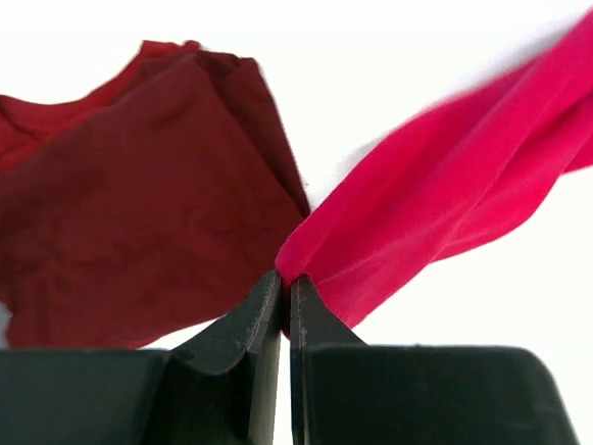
The camera sees the spot at pixel (179, 84) at a depth of 0.29 m.
The spot at pixel (549, 31) sits 0.32 m from the camera.
The distance between the lens and the spot at pixel (216, 171) is 0.32 m.
Looking through the camera, the spot at pixel (213, 43) is about 0.34 m away.
